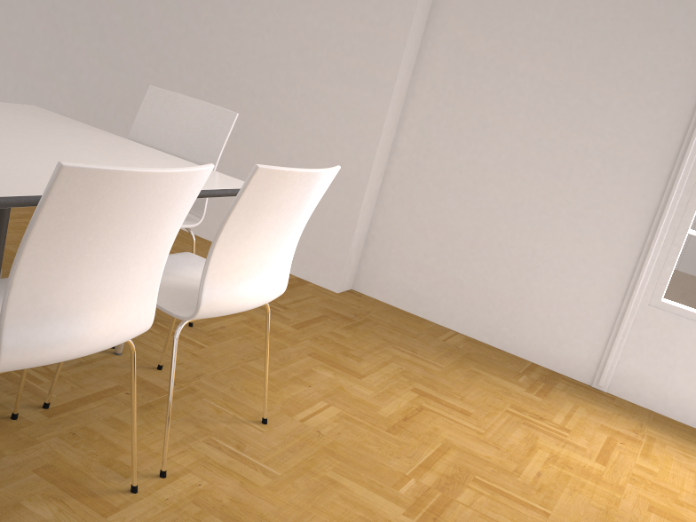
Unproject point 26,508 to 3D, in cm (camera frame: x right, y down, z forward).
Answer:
(-79, 61, 191)

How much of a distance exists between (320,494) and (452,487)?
1.66 feet

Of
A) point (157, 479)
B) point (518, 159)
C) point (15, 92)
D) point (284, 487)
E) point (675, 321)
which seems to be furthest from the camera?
point (15, 92)

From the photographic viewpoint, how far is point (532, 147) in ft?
13.4

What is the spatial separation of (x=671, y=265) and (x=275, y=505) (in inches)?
97.8

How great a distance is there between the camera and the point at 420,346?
3.94 m

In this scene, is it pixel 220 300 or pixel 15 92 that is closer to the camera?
pixel 220 300

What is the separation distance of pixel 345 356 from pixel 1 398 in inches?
61.3

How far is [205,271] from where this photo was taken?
83.1 inches

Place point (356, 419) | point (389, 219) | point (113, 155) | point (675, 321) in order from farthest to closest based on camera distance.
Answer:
point (389, 219)
point (675, 321)
point (356, 419)
point (113, 155)

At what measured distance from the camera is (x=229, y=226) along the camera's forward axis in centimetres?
209

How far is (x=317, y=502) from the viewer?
230 cm

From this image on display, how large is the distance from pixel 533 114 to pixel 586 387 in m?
1.41

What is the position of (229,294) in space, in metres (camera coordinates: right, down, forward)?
(-0.33, 0.09, 2.21)

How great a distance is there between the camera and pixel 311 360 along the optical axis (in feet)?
11.0

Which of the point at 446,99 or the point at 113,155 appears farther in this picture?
the point at 446,99

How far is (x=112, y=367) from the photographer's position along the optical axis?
9.14 feet

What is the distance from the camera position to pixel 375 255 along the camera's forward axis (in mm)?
4520

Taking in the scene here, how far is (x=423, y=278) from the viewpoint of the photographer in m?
4.41

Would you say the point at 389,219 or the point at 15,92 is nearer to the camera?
the point at 389,219

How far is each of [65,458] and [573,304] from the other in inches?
108

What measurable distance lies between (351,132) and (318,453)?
2181 millimetres

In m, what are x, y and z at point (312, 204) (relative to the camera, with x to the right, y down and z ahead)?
(-0.11, -0.17, 2.41)
